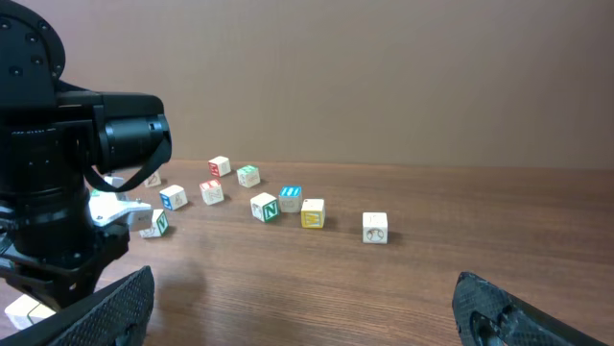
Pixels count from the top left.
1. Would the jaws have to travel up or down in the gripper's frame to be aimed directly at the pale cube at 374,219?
Down
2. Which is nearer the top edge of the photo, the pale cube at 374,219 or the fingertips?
The pale cube at 374,219
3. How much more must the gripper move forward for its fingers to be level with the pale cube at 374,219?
26.6 cm
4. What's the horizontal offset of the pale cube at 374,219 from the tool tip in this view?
Right by 8.8 cm
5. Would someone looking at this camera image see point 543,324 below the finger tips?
Yes
